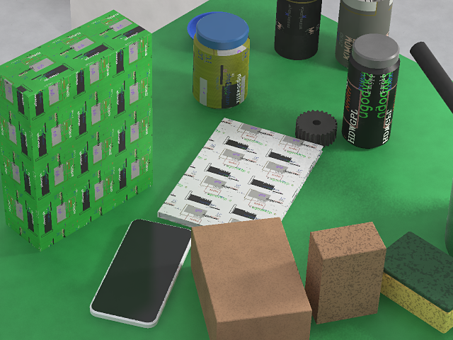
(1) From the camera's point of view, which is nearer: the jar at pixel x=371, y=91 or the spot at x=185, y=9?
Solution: The jar at pixel x=371, y=91
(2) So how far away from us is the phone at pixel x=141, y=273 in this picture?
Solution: About 1.53 m
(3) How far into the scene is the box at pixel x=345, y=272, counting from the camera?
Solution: About 1.45 m
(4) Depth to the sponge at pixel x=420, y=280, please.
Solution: About 1.50 m
